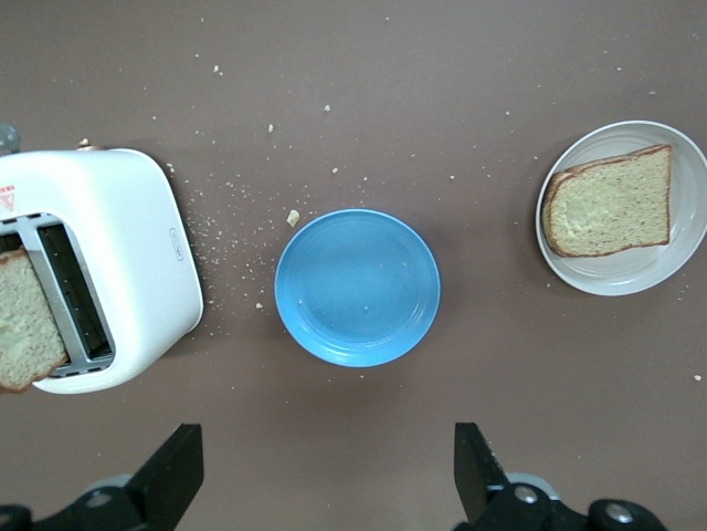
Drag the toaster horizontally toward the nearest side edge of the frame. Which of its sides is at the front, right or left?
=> left
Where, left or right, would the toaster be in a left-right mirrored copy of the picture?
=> right
